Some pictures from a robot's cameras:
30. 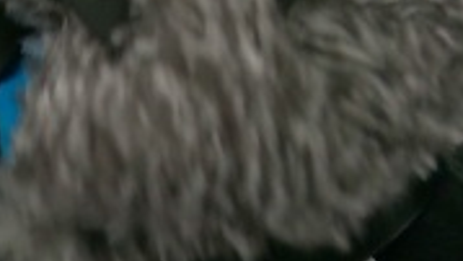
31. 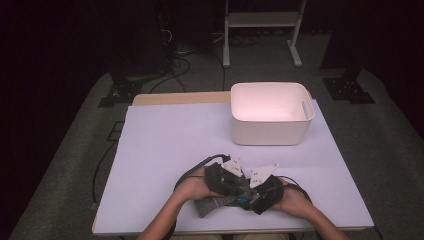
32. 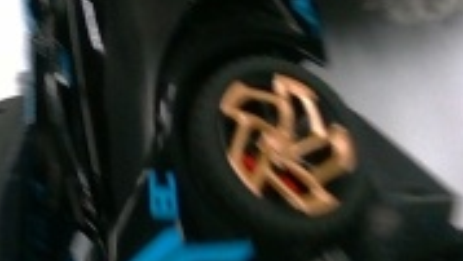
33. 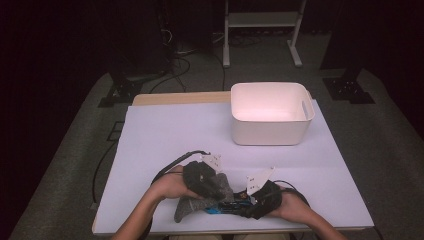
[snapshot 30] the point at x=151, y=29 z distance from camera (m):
0.06
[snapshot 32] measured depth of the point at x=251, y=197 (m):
0.07
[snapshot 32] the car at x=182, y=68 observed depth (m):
0.08
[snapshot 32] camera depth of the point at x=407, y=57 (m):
0.15
